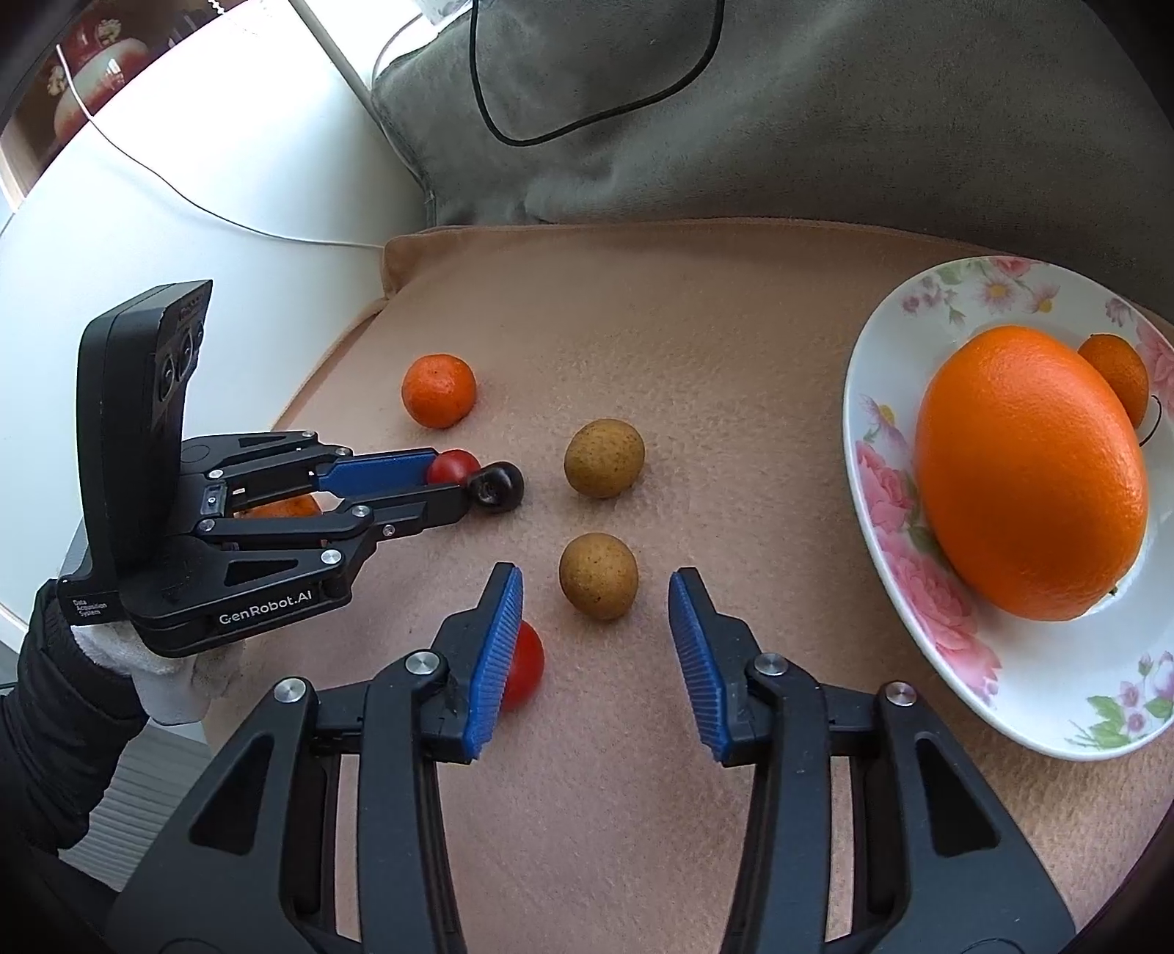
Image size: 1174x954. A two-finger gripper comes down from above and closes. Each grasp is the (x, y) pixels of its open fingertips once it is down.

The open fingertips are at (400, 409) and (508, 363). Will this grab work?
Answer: Yes

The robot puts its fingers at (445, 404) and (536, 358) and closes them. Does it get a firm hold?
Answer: No

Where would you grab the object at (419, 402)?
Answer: [[407, 421], [490, 377]]

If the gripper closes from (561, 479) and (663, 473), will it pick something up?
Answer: Yes

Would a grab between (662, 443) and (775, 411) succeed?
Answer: No

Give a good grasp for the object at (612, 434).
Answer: [[560, 487], [665, 450]]

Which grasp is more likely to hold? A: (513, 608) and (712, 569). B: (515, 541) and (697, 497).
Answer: A

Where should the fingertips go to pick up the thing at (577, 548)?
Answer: [[554, 633], [655, 529]]

